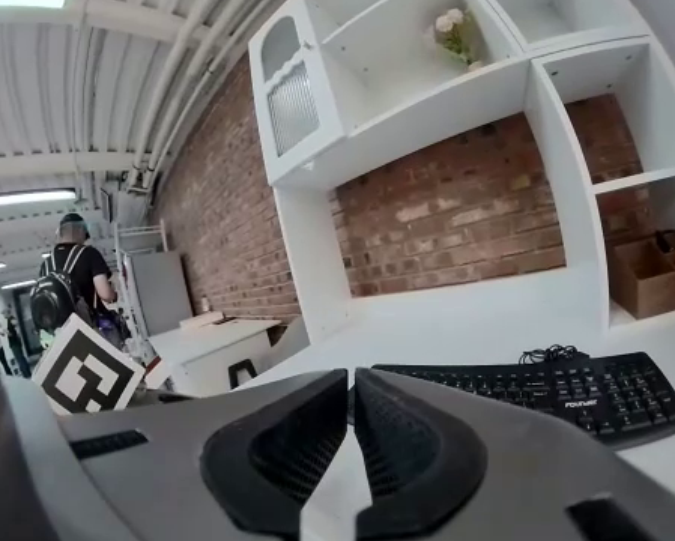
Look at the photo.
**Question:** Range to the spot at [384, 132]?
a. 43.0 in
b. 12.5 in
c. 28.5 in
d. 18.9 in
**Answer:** d.

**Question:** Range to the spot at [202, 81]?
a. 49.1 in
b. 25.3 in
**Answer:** a.

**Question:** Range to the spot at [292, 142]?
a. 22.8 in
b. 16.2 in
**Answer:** a.

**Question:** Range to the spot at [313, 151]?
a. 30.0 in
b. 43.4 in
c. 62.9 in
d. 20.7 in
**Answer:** d.

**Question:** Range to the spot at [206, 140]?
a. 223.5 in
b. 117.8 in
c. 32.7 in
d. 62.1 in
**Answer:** d.

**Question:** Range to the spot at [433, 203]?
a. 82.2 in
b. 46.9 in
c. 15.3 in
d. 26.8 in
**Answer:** d.

